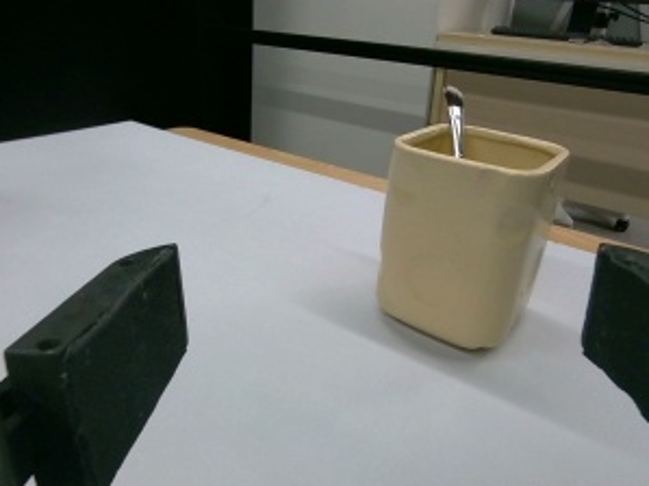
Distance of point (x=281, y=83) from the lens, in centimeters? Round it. ~180 centimeters
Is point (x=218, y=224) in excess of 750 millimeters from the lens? no
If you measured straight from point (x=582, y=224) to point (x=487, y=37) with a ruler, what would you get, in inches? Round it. ~38 inches
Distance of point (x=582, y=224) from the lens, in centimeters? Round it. ~187 centimeters
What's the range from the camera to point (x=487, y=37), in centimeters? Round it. ~132 centimeters
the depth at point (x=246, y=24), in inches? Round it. ~58 inches
